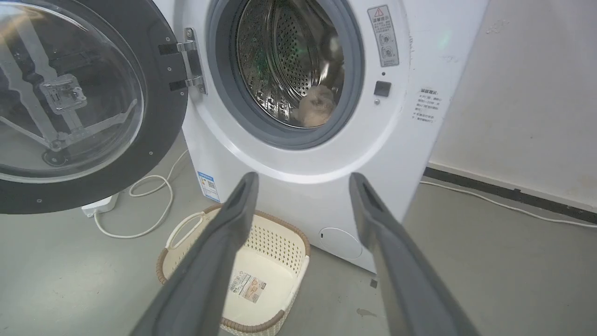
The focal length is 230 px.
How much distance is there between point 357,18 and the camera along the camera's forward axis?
0.332 metres

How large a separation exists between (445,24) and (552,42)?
58.6cm

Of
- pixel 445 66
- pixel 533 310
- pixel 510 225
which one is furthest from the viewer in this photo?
pixel 510 225

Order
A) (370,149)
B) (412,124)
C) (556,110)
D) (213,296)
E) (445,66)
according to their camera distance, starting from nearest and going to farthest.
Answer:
(213,296), (445,66), (412,124), (370,149), (556,110)

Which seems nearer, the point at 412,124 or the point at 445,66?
the point at 445,66

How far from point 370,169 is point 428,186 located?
57.0 cm

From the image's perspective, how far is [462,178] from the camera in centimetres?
85.0

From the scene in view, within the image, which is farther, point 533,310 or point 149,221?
point 149,221

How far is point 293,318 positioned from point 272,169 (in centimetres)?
36.5

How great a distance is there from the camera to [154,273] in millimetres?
615

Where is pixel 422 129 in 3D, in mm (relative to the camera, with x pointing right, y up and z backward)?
(186, 87, -351)

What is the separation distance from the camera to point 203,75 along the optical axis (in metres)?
0.528

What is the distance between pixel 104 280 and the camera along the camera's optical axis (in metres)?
0.596

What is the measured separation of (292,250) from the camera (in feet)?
1.896

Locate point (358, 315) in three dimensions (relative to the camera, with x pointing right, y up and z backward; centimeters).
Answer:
(13.7, -31.6, -55.1)

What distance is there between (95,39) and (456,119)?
0.951 meters

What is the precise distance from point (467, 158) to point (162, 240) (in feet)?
3.484

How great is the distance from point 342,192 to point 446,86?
10.26 inches

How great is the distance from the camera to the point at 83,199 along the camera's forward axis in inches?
18.24

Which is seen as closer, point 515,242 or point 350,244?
point 350,244

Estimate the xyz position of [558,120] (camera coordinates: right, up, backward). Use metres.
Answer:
(0.758, 0.191, -0.639)

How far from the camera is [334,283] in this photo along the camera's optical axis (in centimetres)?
60.8

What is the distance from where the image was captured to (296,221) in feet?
2.043
